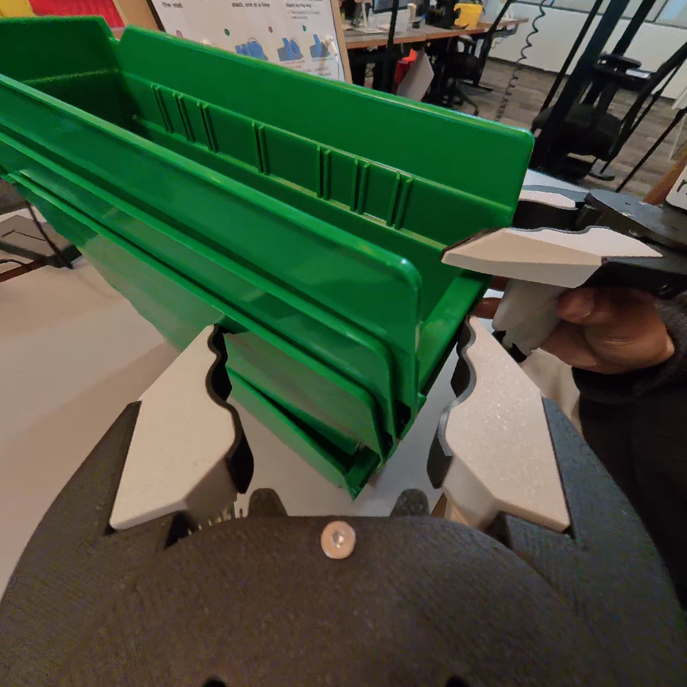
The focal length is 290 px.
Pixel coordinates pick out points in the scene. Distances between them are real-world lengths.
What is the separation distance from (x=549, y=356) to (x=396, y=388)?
513 mm

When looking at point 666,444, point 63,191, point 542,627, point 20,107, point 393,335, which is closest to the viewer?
point 542,627

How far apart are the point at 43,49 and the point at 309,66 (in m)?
0.394

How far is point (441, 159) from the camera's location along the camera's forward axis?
0.412 feet

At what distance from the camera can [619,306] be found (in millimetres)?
163

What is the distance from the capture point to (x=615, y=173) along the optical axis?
8.812 ft

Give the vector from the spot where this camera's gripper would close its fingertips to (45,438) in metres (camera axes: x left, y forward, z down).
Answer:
(0.280, 0.119, 0.104)

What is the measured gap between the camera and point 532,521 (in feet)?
0.187

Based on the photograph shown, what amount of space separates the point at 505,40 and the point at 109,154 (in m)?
7.619

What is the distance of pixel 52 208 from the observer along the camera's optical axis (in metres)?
0.177

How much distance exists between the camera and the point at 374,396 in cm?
9.9

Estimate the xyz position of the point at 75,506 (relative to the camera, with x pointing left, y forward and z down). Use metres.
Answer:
(0.054, 0.058, 0.033)

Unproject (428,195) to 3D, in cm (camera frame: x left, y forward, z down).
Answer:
(-4.1, 13.7, -7.0)

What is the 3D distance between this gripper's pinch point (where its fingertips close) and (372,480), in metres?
0.190

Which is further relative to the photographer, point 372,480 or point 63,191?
point 372,480

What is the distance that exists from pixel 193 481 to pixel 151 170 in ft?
0.323

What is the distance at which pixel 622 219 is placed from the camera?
0.156 m

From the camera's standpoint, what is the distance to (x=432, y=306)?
0.181 m

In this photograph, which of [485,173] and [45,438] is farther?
[45,438]

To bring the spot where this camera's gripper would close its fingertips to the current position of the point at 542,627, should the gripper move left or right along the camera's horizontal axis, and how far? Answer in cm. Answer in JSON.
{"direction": "right", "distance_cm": 2.8}

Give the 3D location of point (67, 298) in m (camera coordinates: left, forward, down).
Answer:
(0.360, 0.375, -0.059)

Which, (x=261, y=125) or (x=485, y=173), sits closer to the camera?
(x=485, y=173)

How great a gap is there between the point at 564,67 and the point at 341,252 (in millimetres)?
4199

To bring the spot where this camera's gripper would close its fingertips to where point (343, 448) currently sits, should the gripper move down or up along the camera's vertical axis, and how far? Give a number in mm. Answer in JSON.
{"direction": "down", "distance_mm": 72}

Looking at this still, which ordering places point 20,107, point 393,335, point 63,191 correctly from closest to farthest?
point 393,335
point 20,107
point 63,191

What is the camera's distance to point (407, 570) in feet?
0.153

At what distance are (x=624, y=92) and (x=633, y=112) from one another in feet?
12.133
